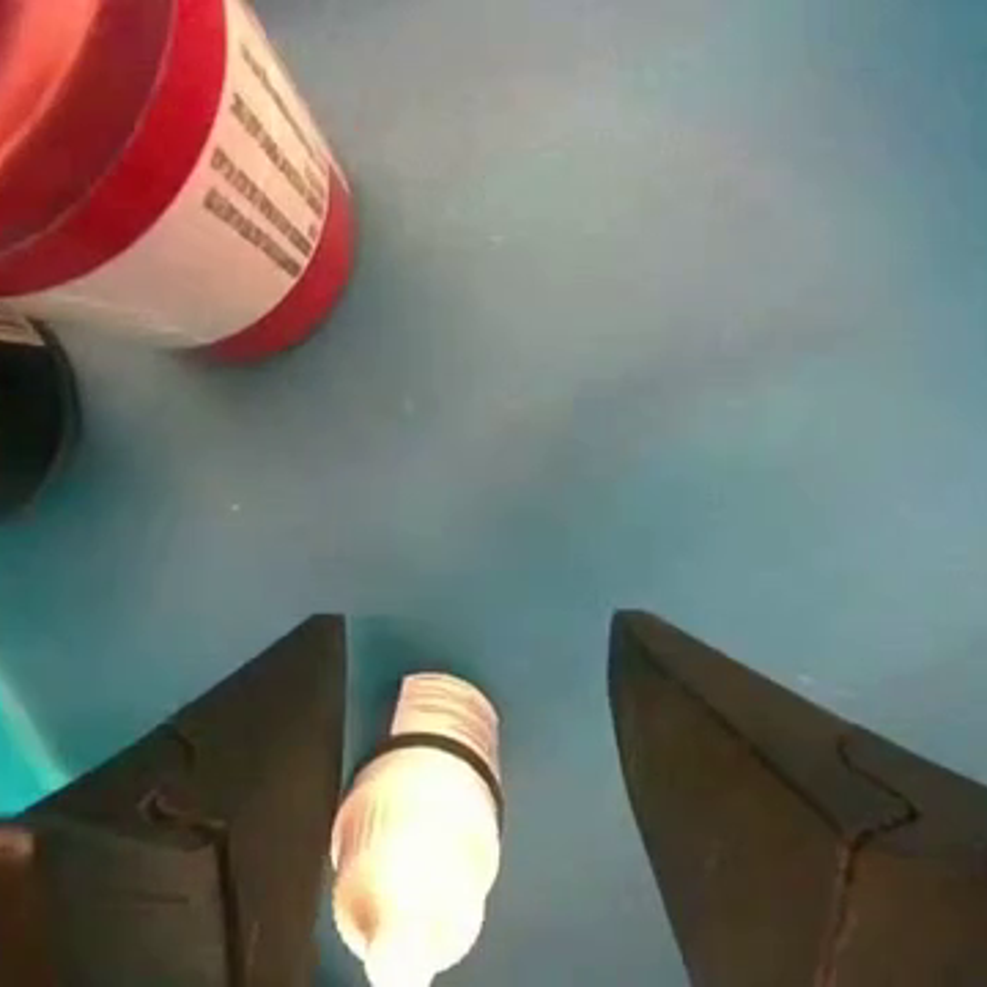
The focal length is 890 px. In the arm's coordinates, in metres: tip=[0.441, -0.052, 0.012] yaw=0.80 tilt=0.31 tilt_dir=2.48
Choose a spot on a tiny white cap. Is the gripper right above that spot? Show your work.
Tiny white cap: at (418, 818)
Spot straight below the gripper: (480, 634)
Error right in the picture: about -0.009 m
Error up in the picture: about -0.010 m
Picture right, in the arm's axes = (cos(yaw), sin(yaw)) = (cos(0.80), sin(0.80)) = (0.697, 0.717)
Picture up, in the arm's axes = (-sin(yaw), cos(yaw)) = (-0.717, 0.697)
Move = error right * picture right + error up * picture up = -0.009 * (0.697, 0.717) + (-0.010) * (-0.717, 0.697) = (0.001, -0.013) m
Target = tip + move = (0.441, -0.052) + (0.001, -0.013) = (0.442, -0.065) m
Length of the move = sqrt(0.001^2 + (-0.013)^2) = 0.013 m
Lined up (within 0.02 m)? 0.013 < 0.02, so yes
